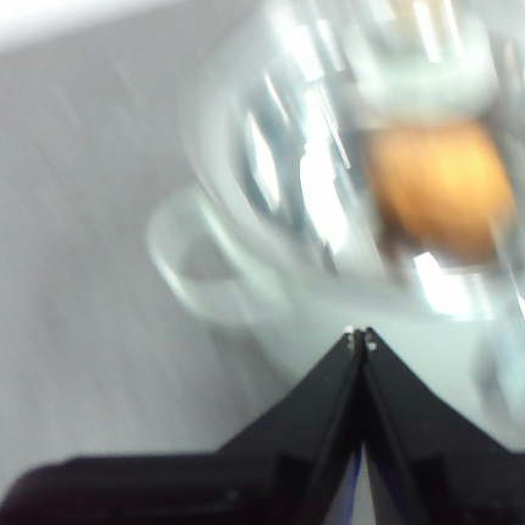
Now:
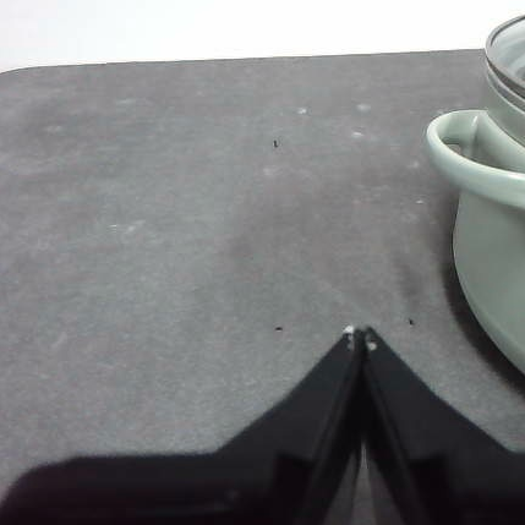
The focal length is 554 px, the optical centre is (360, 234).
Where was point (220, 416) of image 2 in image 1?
hidden
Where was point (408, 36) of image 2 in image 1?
out of view
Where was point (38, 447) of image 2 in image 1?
out of view
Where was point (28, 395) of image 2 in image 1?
out of view
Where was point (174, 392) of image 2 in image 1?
hidden
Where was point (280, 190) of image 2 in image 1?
[76, 230]
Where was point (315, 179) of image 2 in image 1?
[107, 207]
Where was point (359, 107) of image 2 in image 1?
[134, 95]
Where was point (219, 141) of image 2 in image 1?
out of view
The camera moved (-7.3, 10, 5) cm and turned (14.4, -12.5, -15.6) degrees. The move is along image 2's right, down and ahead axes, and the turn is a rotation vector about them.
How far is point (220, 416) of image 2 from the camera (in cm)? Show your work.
Match in image 1: hidden, so can't triangulate
Estimated depth ~ 25.6 cm
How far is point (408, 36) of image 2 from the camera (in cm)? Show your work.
Match in image 1: out of view, so can't triangulate
Estimated depth ~ 74.1 cm
